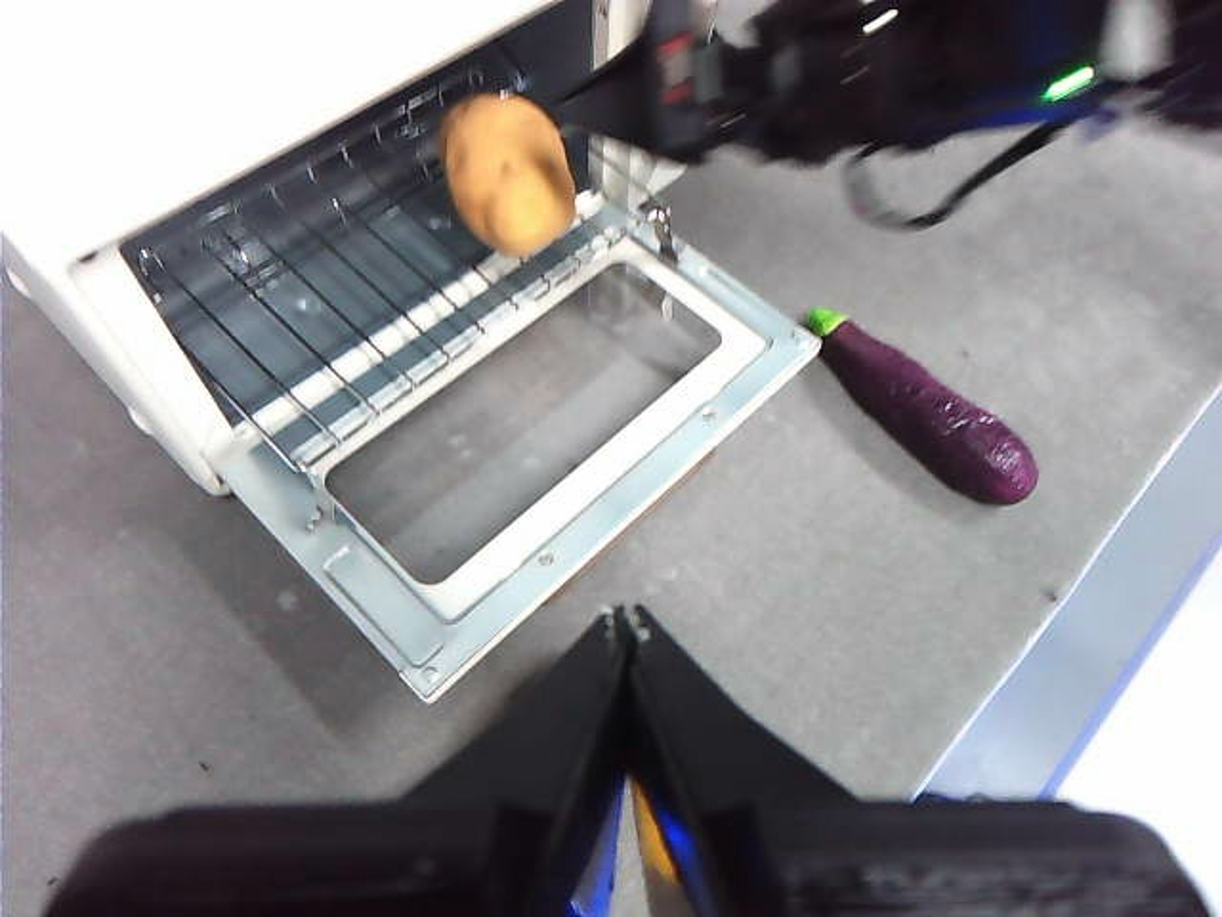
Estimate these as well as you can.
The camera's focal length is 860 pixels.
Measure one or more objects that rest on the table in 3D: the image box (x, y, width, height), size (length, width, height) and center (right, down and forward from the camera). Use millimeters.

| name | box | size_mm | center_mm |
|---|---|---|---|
| purple eggplant | [808, 309, 231, 195] | [160, 36, 38] | [174, -30, 509] |

